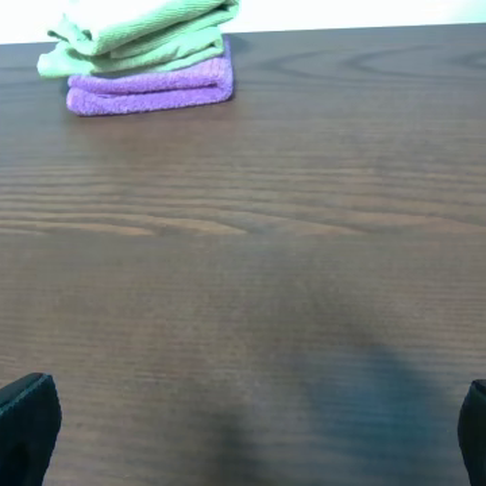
### Compute the lateral displacement of the purple cloth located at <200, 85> from the center of the fingertips.
a) right: 52 mm
b) left: 52 mm
b

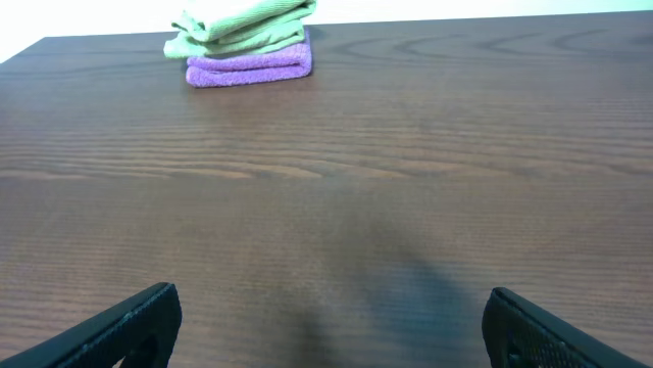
### Compute the lateral displacement of the purple cloth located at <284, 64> from the center of the fingertips.
a) right: 55 mm
b) left: 55 mm
b

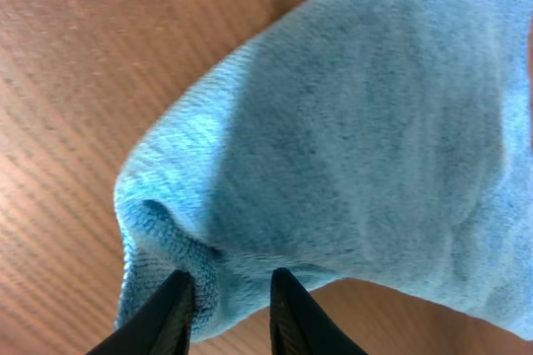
### Compute the lateral displacement of the cloth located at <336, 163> from the center of the fingertips.
a) right: 35 mm
b) left: 35 mm
a

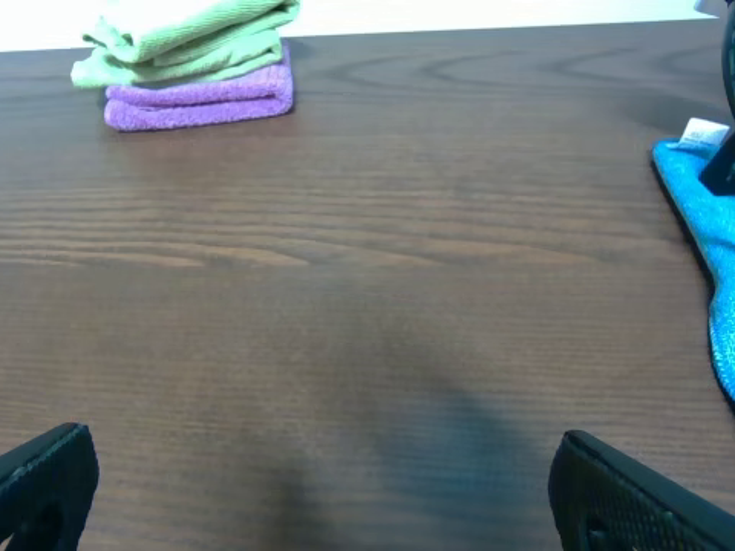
### Compute the lateral displacement of the lime-green cloth located at <215, 40> from the center of the fingertips.
a) right: 85 mm
b) left: 85 mm
b

